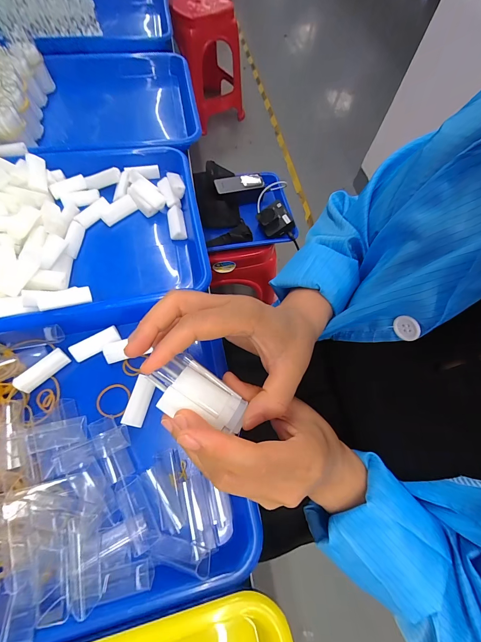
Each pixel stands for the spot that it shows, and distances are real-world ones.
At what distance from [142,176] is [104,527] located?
0.391 m

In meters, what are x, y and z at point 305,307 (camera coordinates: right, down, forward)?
(0.059, -0.012, 0.254)

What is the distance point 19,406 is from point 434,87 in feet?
5.461

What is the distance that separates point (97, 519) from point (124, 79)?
26.72 inches

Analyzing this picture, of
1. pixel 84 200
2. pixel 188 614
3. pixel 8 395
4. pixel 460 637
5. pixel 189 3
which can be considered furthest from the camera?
pixel 189 3

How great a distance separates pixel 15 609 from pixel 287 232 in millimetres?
701

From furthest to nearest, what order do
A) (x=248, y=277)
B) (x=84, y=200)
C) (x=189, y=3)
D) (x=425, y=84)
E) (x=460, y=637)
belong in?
(x=189, y=3)
(x=425, y=84)
(x=248, y=277)
(x=84, y=200)
(x=460, y=637)

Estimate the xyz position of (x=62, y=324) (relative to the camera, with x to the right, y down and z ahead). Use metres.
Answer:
(-0.178, 0.003, 0.281)

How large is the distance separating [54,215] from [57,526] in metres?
0.318

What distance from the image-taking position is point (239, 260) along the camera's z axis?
2.344 ft

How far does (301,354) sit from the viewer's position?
212mm

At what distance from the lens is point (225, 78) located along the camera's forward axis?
175.3 centimetres

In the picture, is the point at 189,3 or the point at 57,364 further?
the point at 189,3

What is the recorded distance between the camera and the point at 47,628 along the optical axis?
18.6 cm

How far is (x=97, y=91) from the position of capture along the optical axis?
1.739ft

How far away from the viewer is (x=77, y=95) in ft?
1.690

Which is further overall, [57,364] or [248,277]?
[248,277]

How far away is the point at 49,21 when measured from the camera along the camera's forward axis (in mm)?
526

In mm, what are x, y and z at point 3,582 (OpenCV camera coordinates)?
(-165, 182, 196)

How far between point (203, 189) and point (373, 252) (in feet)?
1.843

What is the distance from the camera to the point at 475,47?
3.512 feet

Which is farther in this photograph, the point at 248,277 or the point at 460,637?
the point at 248,277

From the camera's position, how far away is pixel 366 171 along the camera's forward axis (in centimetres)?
139.4
